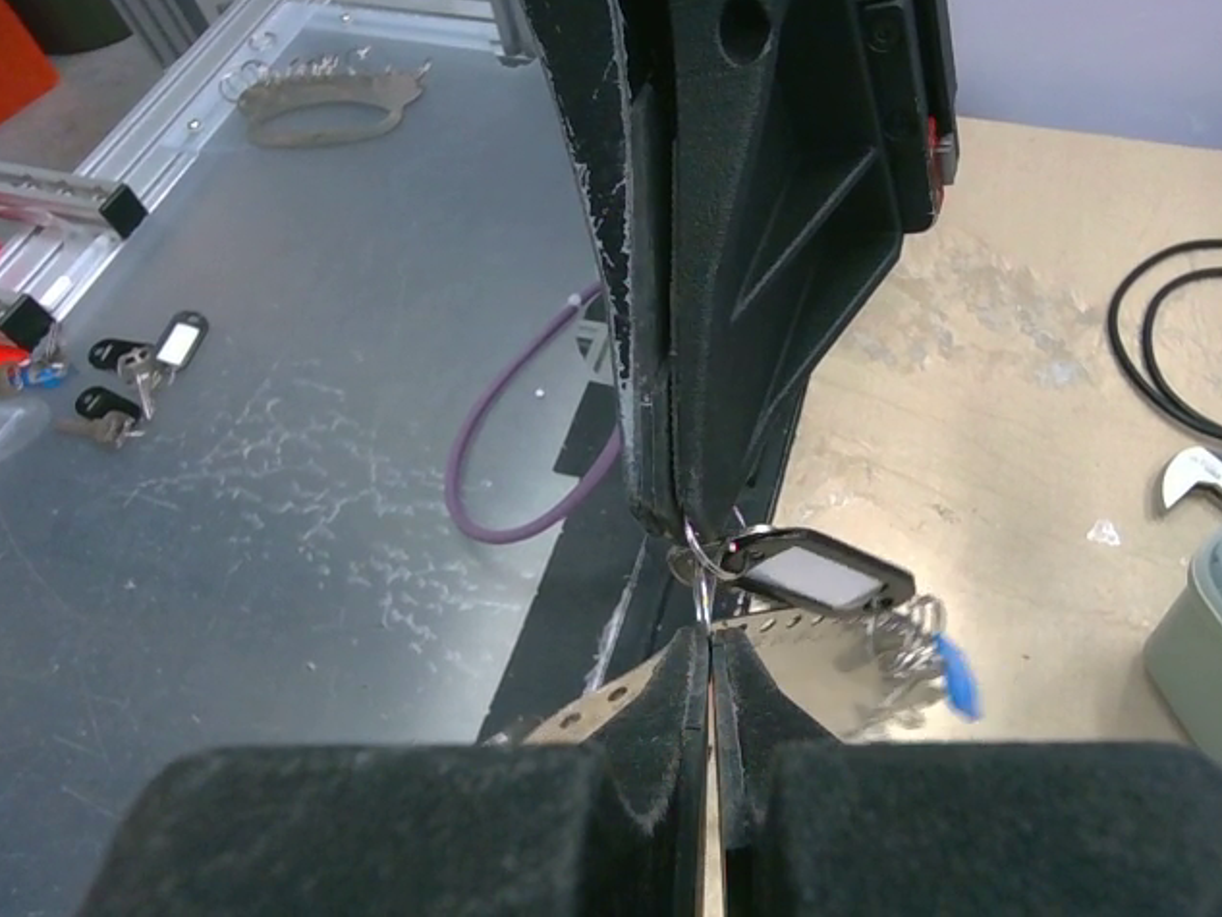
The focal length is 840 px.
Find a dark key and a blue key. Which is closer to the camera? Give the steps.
Dark key: pixel (97, 400), depth ≈ 52.5 cm
Blue key: pixel (972, 709), depth ≈ 40.9 cm
Comparison: 40.9 < 52.5
Closer: blue key
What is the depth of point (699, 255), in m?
0.14
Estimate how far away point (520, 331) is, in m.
0.55
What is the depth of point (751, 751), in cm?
8.4
